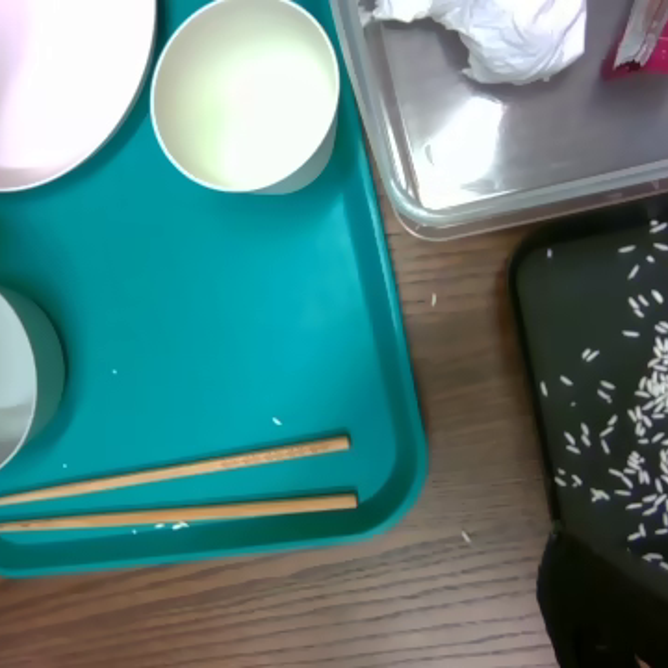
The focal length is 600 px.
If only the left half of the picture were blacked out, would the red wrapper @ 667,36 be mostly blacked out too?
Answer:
No.
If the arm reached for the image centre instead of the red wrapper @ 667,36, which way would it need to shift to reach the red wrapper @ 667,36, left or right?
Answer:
Right.
